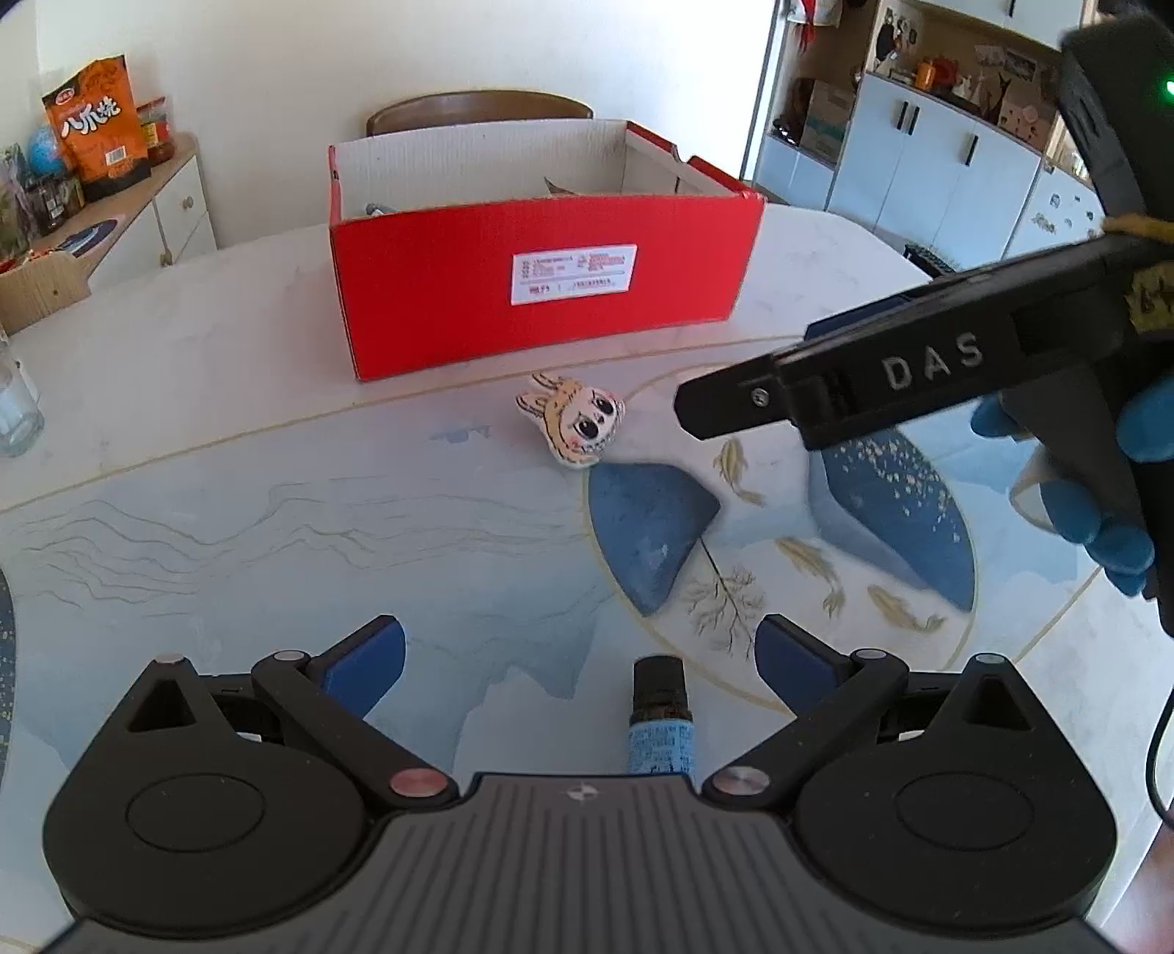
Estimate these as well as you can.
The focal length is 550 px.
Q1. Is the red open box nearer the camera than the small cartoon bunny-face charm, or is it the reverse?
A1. the small cartoon bunny-face charm

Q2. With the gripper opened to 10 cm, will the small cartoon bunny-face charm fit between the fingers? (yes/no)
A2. yes

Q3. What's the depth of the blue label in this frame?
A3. ~17.6 cm

